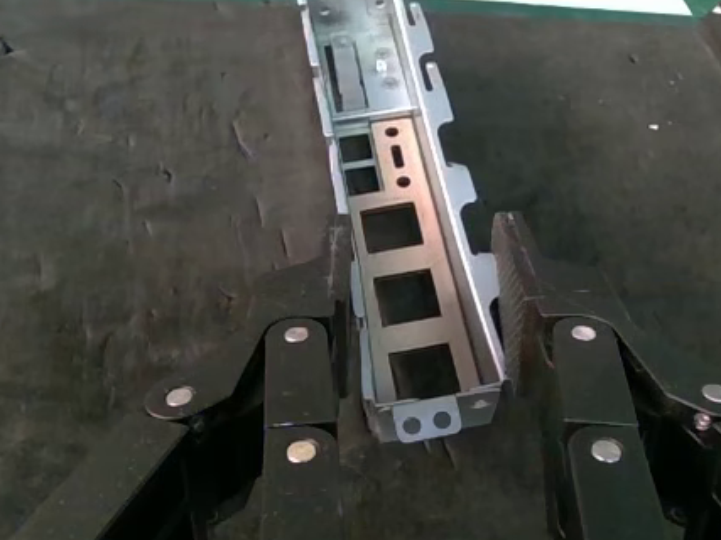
The spot at pixel column 686, row 90 vs the spot at pixel column 358, row 539, which is nearer the lens?
Options: the spot at pixel column 686, row 90 | the spot at pixel column 358, row 539

the spot at pixel column 358, row 539

How far back from the lens is the spot at pixel column 615, row 429?
Options: 158 mm | 99 mm | 62 mm | 39 mm

99 mm

Tell me the distance between the spot at pixel column 686, row 90 and the spot at pixel column 249, row 191.
Options: 282 mm | 170 mm | 102 mm

170 mm

Say the depth of the spot at pixel column 105, row 5.
Options: 865 mm | 102 mm | 424 mm | 207 mm

207 mm

The spot at pixel column 249, row 191 is how far from the camera?
Options: 137 mm | 197 mm | 285 mm

197 mm

How far away does the spot at pixel column 522, row 44 sit from the point where this was shot?
Options: 137 mm | 250 mm

250 mm

Please report the distance between the lens and the spot at pixel column 390, row 154.
Options: 389 mm | 198 mm

198 mm

